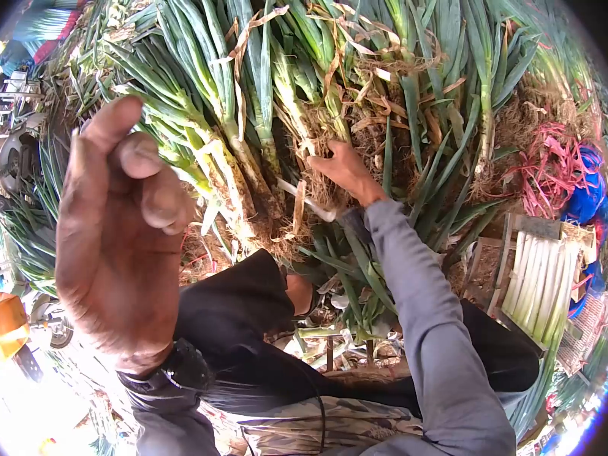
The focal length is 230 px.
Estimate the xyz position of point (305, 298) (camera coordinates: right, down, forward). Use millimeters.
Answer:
(6, 186, 601)

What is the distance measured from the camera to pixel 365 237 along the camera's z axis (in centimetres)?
41.7

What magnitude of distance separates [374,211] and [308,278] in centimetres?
30.9

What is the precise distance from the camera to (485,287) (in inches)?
25.05

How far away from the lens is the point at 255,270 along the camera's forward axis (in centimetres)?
43.8

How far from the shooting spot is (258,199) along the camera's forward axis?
0.56 m

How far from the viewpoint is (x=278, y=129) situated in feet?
1.92

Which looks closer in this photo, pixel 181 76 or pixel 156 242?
pixel 156 242

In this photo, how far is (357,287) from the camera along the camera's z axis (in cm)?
58.4

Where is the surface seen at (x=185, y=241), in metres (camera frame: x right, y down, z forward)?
(-0.367, 0.040, 0.658)

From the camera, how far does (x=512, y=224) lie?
0.42 metres

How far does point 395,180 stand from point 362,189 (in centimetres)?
20.2

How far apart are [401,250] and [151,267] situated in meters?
0.33

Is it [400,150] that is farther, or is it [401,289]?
[400,150]

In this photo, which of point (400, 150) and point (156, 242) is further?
point (400, 150)

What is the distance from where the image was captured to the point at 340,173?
396 mm

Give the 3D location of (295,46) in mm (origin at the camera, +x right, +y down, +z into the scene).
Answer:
(-14, -491, 492)

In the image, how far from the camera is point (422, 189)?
1.707 ft

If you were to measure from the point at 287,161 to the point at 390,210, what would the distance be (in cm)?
32.8

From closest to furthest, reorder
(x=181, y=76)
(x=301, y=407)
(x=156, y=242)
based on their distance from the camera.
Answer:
(x=156, y=242) → (x=301, y=407) → (x=181, y=76)

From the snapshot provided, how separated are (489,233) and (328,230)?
0.56m

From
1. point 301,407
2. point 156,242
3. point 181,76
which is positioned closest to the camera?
point 156,242

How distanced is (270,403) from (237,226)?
39.4cm
